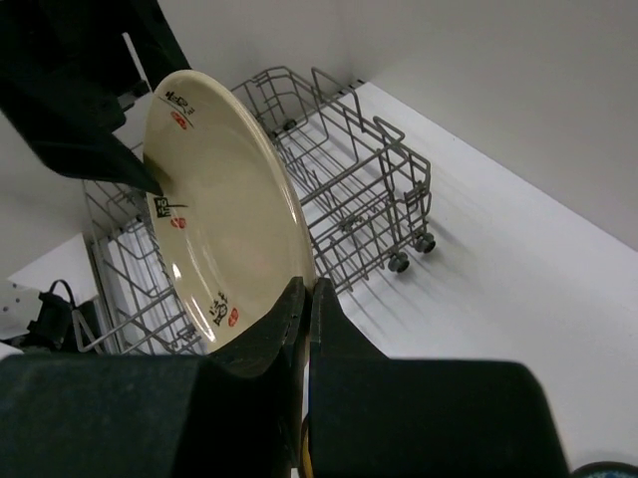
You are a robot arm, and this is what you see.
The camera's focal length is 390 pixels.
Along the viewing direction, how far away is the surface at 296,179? 79.6 centimeters.
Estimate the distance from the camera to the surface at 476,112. 67.4 centimeters.
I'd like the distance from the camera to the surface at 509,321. 54.1 centimeters.
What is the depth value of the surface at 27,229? 78.6 centimeters.
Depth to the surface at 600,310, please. 52.1 centimeters.
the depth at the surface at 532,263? 58.1 centimeters.
